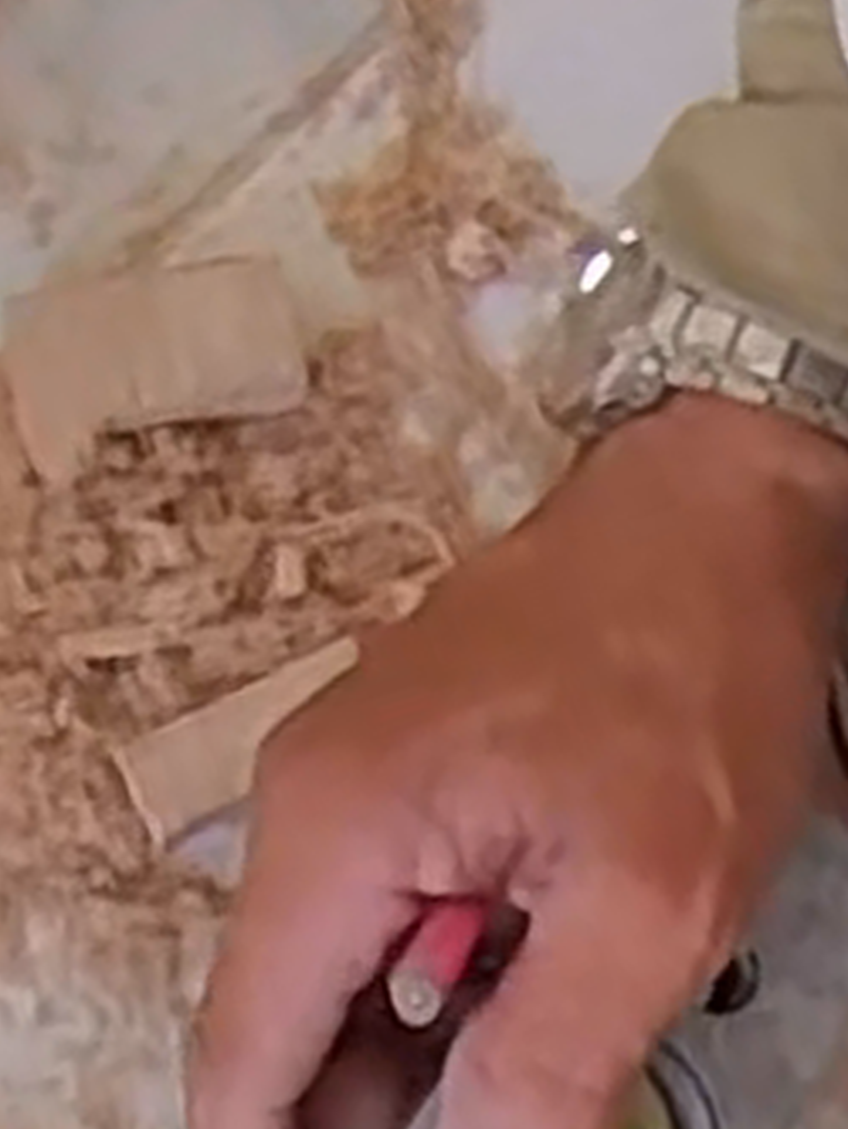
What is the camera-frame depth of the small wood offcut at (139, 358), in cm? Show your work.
Edge pixels: (11, 402), (297, 308)
Real size across the line of sight ≈ 6.1 cm
Apparent size = √((297 − 11)² + (402 − 308)²) = 301 px
Focal length ≈ 2270 px
Distance from the camera = focal length × real size ÷ apparent size = 2270 × 6.1 ÷ 301 = 46.0 cm
